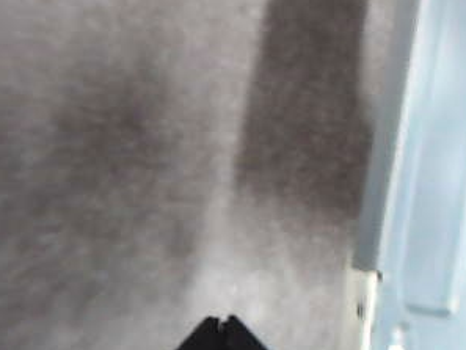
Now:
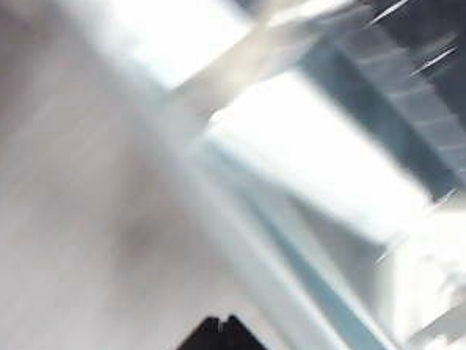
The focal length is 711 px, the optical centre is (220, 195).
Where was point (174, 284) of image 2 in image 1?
out of view
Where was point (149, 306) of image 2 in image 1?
out of view
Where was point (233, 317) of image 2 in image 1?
on the gripper
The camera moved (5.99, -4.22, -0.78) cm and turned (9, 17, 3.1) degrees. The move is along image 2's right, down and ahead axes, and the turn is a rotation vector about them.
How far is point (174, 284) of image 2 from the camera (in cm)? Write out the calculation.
Match in image 1: out of view, so can't triangulate
Depth by eye: about 28.2 cm
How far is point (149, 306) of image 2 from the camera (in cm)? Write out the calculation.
Match in image 1: out of view, so can't triangulate
Depth by eye: about 26.9 cm
